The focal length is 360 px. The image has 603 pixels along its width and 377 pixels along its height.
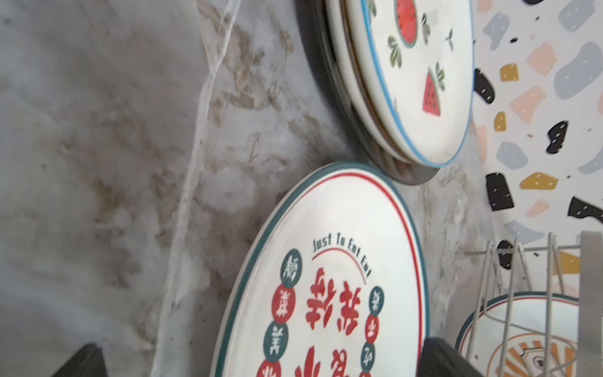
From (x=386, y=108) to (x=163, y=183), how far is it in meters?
0.12

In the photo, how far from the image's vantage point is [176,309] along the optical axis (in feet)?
0.48

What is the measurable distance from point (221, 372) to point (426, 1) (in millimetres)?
274

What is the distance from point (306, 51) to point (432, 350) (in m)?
0.16

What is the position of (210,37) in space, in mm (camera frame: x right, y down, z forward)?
(-42, -64, 159)

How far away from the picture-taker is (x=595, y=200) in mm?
503

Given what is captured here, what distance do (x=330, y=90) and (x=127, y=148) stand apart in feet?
0.46

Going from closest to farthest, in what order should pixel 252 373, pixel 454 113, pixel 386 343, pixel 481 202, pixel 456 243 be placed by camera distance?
pixel 252 373
pixel 386 343
pixel 454 113
pixel 456 243
pixel 481 202

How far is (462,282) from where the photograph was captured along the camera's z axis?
427 millimetres

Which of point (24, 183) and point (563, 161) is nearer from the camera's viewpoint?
point (24, 183)

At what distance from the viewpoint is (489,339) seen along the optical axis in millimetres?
367

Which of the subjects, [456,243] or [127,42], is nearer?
[127,42]

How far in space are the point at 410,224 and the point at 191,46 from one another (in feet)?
0.61

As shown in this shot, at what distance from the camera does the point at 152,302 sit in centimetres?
13.9

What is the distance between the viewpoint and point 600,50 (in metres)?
0.42

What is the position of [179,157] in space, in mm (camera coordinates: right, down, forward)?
(-51, -12, 147)

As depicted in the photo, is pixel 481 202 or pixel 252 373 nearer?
pixel 252 373

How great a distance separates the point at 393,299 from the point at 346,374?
0.06m

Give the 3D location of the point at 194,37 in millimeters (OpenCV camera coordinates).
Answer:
(-48, -62, 152)

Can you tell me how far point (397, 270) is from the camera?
266 millimetres

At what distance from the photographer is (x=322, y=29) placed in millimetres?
183

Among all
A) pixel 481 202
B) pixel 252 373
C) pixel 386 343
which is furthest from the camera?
pixel 481 202

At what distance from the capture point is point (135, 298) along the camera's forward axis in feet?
0.44
